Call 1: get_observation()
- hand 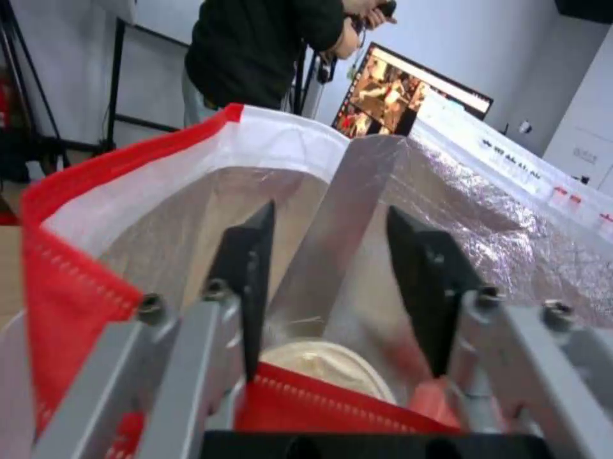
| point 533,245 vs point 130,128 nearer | point 533,245 |
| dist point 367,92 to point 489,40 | 3.54 m |
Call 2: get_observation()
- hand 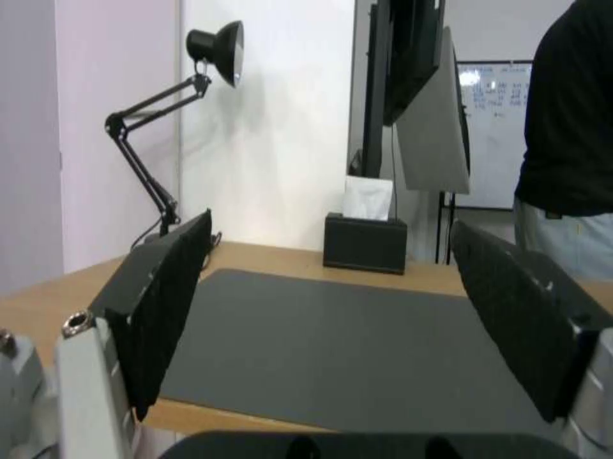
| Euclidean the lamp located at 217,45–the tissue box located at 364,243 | 0.50 m |
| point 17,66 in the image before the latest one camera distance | 1.78 m |
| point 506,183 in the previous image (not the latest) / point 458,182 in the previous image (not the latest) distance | 0.04 m |
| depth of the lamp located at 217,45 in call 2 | 0.74 m |
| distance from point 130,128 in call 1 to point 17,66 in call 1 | 0.71 m |
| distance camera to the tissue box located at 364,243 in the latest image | 0.75 m |
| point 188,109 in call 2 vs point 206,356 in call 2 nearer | point 206,356 in call 2 |
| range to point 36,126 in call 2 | 0.90 m |
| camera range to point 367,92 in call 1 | 1.56 m |
